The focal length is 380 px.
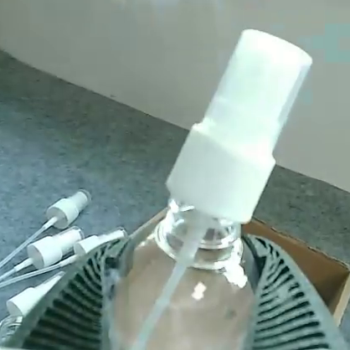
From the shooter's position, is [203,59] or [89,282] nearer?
[89,282]

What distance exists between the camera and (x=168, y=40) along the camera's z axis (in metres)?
0.479

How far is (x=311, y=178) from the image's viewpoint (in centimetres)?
45.0

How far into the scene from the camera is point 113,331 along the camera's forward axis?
0.291 feet

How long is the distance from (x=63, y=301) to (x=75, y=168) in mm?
347

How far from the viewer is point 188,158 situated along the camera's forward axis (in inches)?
3.44

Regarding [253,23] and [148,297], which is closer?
[148,297]

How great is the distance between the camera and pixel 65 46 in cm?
58.0

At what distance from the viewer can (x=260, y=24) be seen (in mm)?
407

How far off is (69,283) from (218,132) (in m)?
0.049

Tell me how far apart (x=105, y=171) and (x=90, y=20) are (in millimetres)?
241

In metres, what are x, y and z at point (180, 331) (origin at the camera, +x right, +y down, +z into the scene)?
(0.001, 0.036, 0.088)

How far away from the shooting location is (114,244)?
10.8 cm

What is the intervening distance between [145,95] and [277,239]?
310 mm

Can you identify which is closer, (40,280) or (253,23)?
(40,280)

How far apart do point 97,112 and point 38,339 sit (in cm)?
47.6

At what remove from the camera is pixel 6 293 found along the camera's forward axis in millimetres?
284

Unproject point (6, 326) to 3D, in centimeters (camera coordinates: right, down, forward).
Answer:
(-10.9, 9.8, 25.5)

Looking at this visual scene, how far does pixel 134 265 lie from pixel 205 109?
412mm

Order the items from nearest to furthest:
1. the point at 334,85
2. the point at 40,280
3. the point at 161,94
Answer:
the point at 40,280 < the point at 334,85 < the point at 161,94

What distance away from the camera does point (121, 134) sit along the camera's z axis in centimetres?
48.8

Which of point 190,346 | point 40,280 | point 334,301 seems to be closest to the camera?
point 190,346

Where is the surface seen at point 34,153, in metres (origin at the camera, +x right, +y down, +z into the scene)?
(-0.156, -0.025, 0.435)
